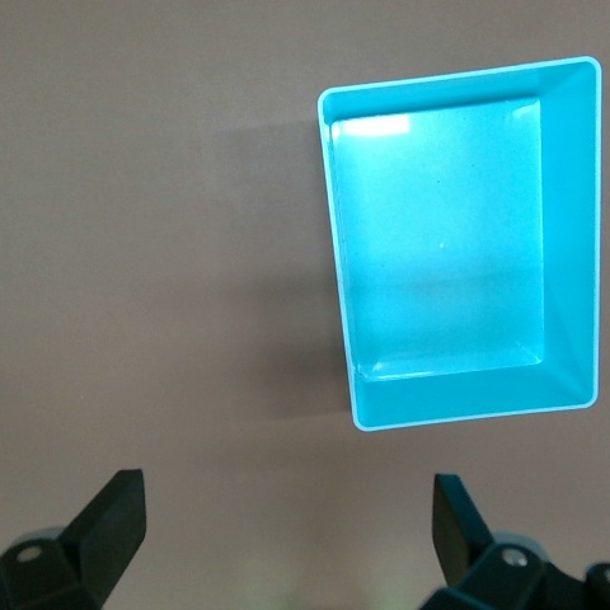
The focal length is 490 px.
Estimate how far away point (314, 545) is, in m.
0.638
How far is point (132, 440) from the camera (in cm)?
60.3
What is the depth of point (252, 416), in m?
0.594
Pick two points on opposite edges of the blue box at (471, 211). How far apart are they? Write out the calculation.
True span ≈ 31.3 cm
Endpoints: (457, 74), (494, 414)
Span in pixels = √((494 − 457)² + (414 − 74)²) = 342 px
